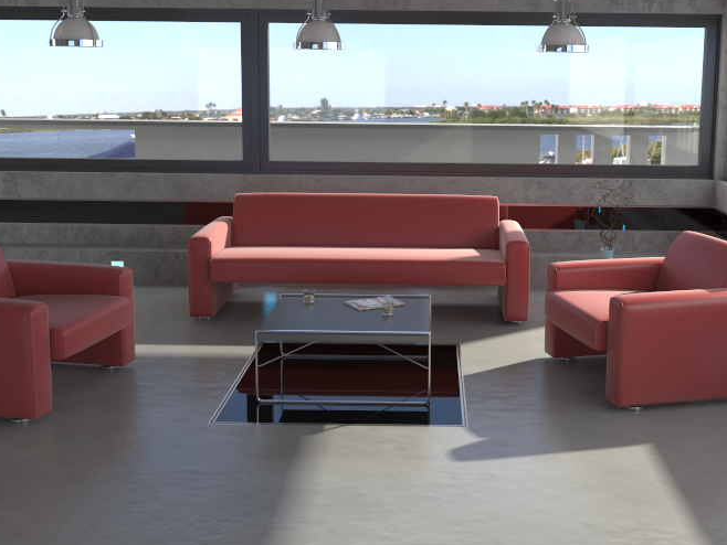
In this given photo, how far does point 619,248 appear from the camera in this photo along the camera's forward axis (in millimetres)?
8917

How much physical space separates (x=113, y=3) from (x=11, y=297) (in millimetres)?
3479

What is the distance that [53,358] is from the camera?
5592mm

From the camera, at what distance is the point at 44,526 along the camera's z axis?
14.2 feet

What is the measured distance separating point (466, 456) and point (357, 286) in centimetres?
395

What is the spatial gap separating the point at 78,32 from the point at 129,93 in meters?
1.92

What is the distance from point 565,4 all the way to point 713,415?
3.16m

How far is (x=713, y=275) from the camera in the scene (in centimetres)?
590

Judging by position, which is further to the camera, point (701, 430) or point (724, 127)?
point (724, 127)

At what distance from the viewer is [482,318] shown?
25.3 ft

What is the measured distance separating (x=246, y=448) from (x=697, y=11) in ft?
19.1

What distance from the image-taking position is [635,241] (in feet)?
29.2

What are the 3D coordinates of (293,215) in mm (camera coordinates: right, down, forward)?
(-582, -477, 8216)

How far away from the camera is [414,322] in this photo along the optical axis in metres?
5.95

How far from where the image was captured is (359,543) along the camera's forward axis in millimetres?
4132

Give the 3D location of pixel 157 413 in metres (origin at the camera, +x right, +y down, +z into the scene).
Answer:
(-1.16, 0.79, 5.68)

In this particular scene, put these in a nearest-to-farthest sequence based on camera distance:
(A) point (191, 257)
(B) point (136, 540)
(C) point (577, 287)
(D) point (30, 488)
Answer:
(B) point (136, 540), (D) point (30, 488), (C) point (577, 287), (A) point (191, 257)

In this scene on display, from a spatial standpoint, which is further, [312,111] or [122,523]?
[312,111]

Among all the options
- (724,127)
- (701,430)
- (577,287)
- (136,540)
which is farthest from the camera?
(724,127)

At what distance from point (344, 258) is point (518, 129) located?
2.48 m

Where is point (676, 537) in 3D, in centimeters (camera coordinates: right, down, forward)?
(132, 112, 412)

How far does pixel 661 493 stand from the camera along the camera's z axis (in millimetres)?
4546
